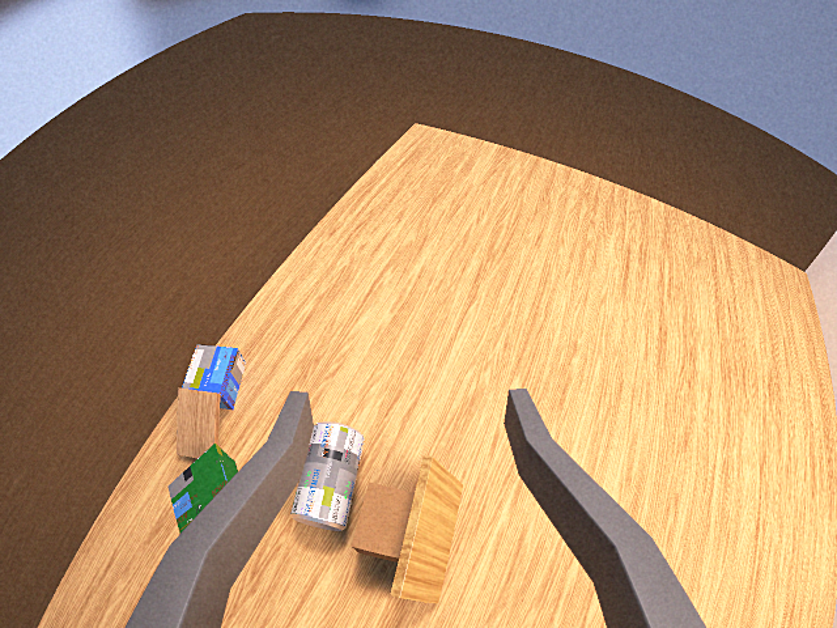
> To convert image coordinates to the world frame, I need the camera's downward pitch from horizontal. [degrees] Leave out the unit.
53
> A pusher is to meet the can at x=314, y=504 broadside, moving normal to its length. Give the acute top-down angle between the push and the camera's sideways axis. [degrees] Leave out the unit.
6
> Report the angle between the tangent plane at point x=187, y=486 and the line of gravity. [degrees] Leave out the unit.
56
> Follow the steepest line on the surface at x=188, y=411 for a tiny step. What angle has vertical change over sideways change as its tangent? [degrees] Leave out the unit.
28
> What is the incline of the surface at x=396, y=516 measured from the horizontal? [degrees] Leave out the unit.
0
